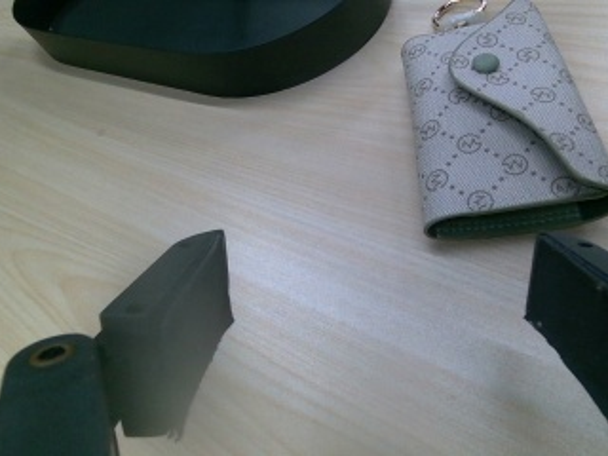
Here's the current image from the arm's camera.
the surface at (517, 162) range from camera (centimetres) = 13.6
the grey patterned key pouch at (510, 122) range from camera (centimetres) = 14.3
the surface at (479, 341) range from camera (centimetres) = 13.0
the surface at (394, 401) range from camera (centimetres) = 12.9
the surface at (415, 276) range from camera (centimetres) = 14.9
